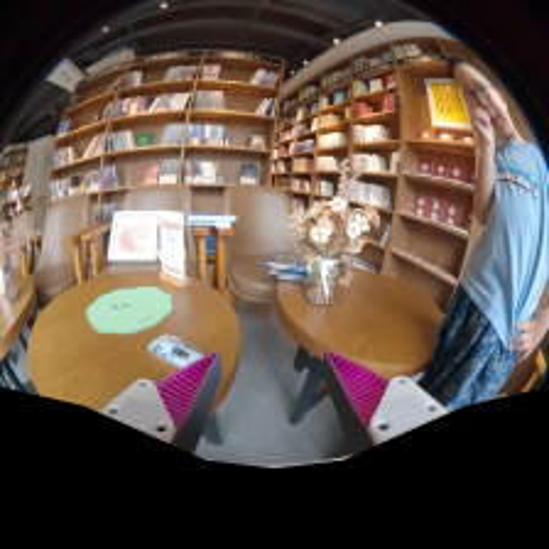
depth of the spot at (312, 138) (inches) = 124
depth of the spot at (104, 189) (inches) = 58
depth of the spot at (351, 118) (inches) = 78
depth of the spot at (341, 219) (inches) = 18
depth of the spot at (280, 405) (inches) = 33
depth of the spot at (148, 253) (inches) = 39
